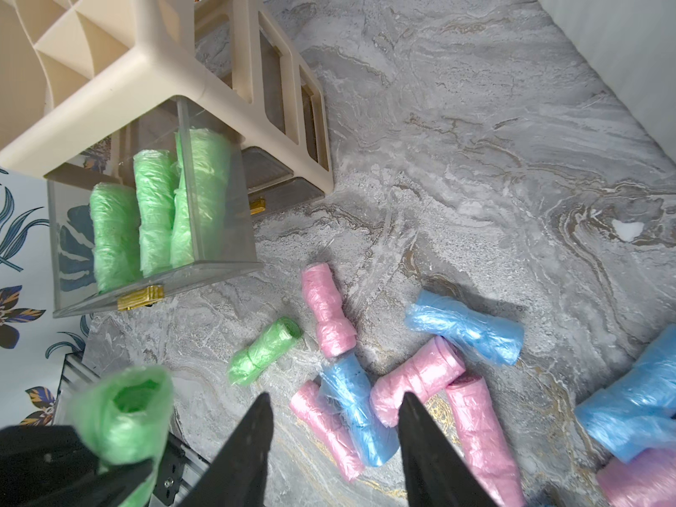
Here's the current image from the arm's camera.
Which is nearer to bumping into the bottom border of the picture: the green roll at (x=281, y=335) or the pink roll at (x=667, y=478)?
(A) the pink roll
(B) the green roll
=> A
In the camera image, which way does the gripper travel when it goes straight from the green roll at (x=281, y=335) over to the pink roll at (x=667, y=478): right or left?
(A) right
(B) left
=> A
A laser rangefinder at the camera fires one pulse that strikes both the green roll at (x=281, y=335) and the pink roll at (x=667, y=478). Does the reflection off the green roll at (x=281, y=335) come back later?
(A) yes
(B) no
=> A
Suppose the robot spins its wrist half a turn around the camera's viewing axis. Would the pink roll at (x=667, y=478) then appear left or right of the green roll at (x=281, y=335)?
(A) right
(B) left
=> B
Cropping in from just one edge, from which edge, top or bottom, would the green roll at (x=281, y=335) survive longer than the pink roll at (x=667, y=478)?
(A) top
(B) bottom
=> B
